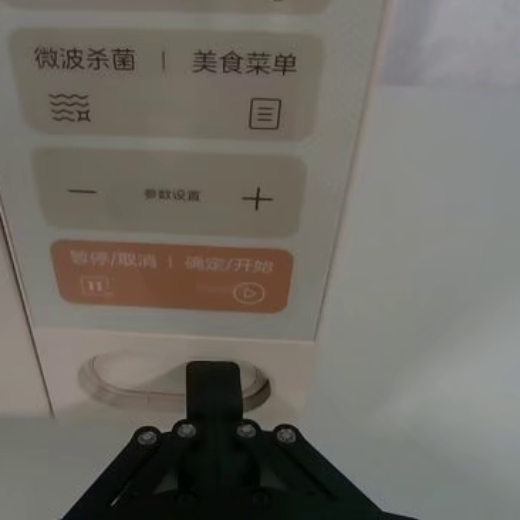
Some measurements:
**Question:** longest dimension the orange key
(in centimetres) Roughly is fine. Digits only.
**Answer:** 6

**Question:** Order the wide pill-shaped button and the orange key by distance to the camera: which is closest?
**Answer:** orange key

